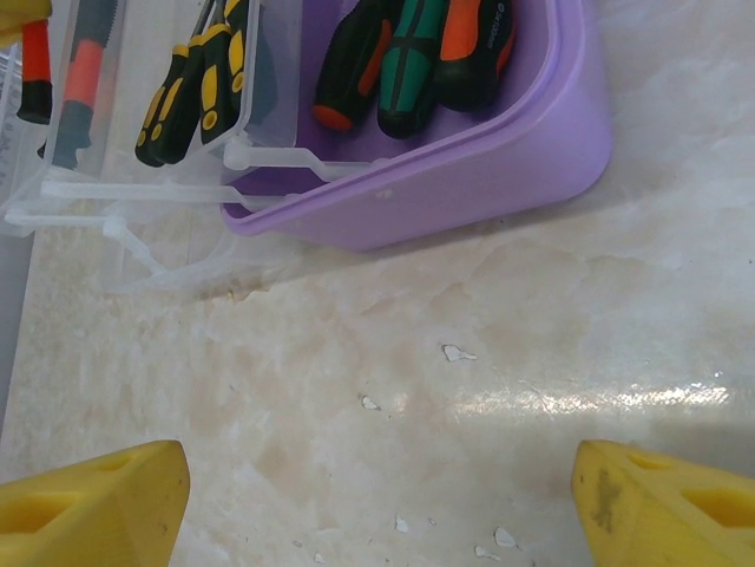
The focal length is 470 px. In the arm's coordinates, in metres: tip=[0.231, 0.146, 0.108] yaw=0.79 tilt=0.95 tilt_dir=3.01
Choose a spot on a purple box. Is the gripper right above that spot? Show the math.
Purple box: pixel (536, 150)
Spot straight below the gripper: (554, 438)
Offset right in the image ≈ 0.024 m, after correcting for the viewing angle (in raw pixels, the point is left of the landing spot)
Offset up in the image ≈ 0.080 m
Image right, in the arm's axes = (cos(yaw), sin(yaw)) = (cos(0.79), sin(0.79)) = (0.704, 0.710)
Image up, in the arm's axes = (-sin(yaw), cos(yaw)) = (-0.710, 0.704)
Move = offset right · image right + offset up · image up = 0.024 · (0.704, 0.710) + 0.080 · (-0.710, 0.704) = (-0.040, 0.073) m
Target = tip + move = (0.231, 0.146) + (-0.040, 0.073) = (0.191, 0.219) m
Distance to move = √((-0.040)² + 0.073²) = 0.083 m
Lined up (within 0.02 m)? 0.083 ≥ 0.02, so no
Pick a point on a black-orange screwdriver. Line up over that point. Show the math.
Black-orange screwdriver: pixel (480, 26)
Spot straight below the gripper: (554, 438)
Offset right in the image ≈ -0.001 m
Offset up in the image ≈ 0.159 m
Image right, in the arm's axes = (cos(yaw), sin(yaw)) = (cos(0.79), sin(0.79)) = (0.704, 0.710)
Image up, in the arm's axes = (-sin(yaw), cos(yaw)) = (-0.710, 0.704)
Move = offset right · image right + offset up · image up = -0.001 · (0.704, 0.710) + 0.159 · (-0.710, 0.704) = (-0.114, 0.111) m
Target = tip + move = (0.231, 0.146) + (-0.114, 0.111) = (0.117, 0.257) m
Distance to move = √((-0.114)² + 0.111²) = 0.159 m
Lined up to begin with (within 0.02 m)? 0.159 ≥ 0.02, so no
